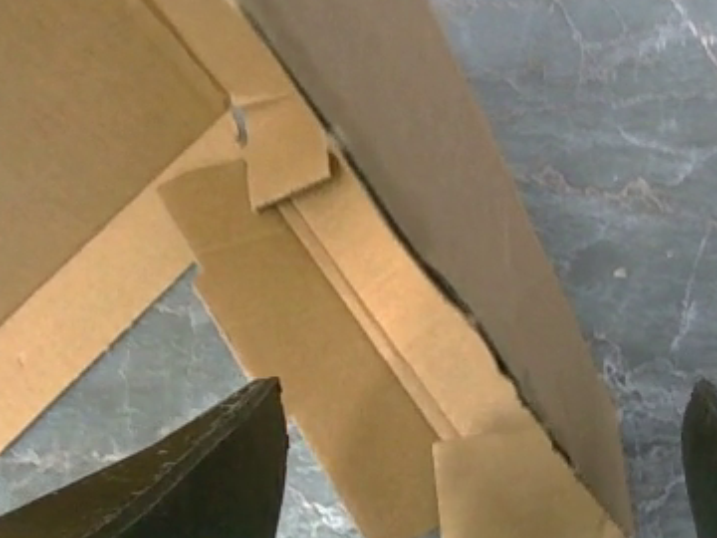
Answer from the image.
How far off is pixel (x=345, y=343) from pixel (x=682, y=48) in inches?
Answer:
About 4.5 inches
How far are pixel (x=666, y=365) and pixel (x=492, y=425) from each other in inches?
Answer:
About 1.6 inches
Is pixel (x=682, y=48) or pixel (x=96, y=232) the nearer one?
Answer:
Pixel (x=682, y=48)
